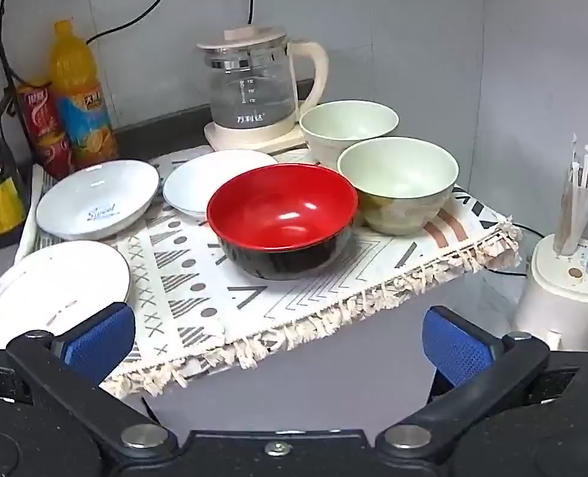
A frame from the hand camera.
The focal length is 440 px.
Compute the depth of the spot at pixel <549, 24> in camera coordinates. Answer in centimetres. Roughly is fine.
86 cm
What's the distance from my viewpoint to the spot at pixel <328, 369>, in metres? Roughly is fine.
0.61 m
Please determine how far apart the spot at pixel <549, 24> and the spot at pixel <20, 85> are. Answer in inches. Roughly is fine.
45 in
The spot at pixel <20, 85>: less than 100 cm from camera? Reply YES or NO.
YES
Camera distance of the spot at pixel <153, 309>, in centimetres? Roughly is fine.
47 cm
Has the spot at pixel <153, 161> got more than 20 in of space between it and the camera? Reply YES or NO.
YES
